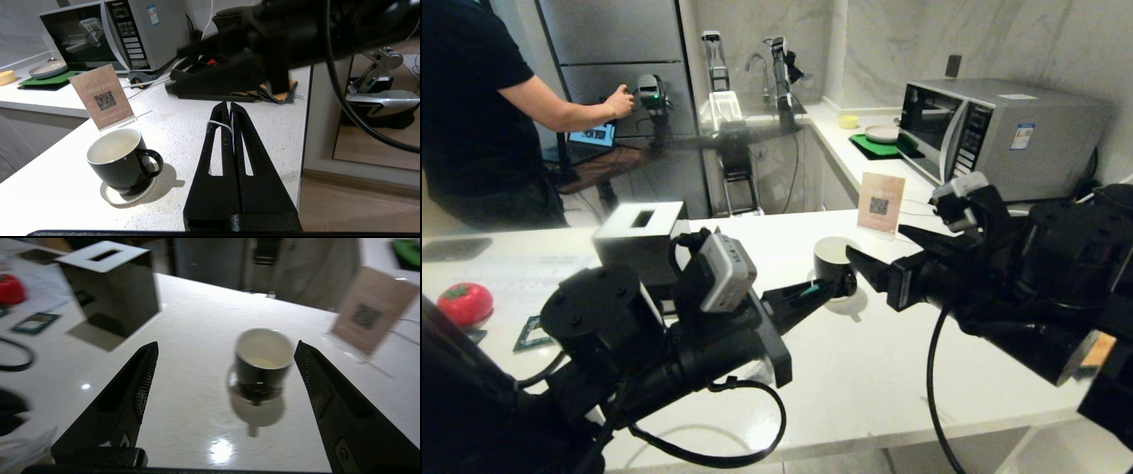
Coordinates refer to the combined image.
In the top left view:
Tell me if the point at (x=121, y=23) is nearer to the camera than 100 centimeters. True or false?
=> true
